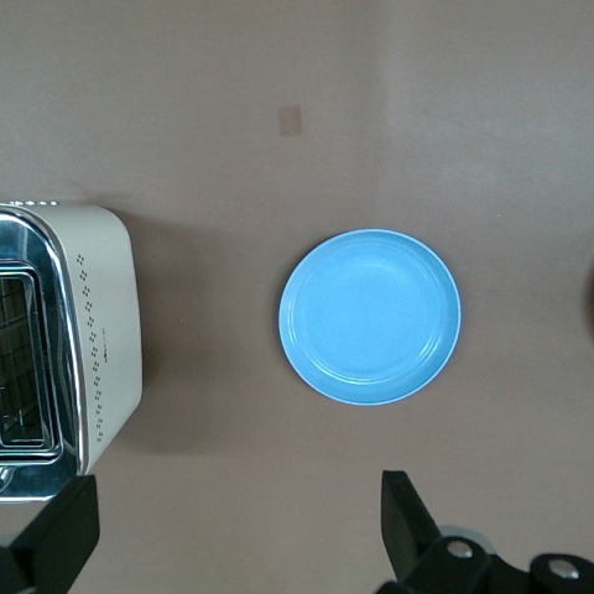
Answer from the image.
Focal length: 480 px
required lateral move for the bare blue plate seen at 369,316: right
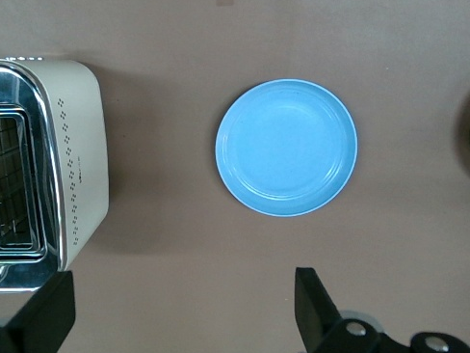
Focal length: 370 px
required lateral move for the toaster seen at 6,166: left
